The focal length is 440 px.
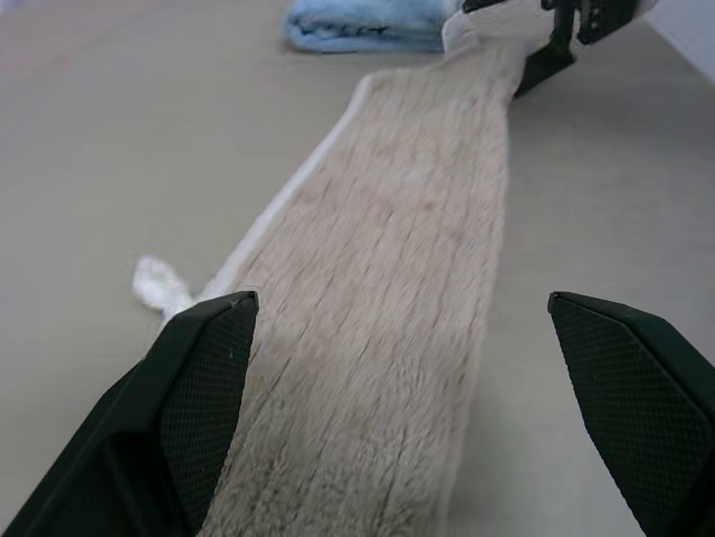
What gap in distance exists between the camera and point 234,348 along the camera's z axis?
0.290ft

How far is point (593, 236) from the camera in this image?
0.201 m

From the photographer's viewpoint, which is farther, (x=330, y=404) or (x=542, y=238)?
(x=542, y=238)

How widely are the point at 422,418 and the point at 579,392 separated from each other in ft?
0.190

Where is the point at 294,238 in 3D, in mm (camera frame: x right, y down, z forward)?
(-29, -14, 204)

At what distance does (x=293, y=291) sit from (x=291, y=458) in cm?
6.7

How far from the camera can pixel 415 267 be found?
18.4 cm

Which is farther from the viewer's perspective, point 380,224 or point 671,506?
point 380,224

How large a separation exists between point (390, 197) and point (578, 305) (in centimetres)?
13.9

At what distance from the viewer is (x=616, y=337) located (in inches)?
3.06

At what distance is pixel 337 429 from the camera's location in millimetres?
136

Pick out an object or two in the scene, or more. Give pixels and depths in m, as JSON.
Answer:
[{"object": "towel", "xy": [391, 281], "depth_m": 0.179}]

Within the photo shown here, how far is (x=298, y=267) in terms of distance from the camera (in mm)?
188

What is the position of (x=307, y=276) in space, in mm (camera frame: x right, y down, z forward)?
(-21, 3, 183)

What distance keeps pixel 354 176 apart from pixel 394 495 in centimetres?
16.3

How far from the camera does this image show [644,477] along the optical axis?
2.73 inches

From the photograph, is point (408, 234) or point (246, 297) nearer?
point (246, 297)

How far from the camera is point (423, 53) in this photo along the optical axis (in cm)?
37.2
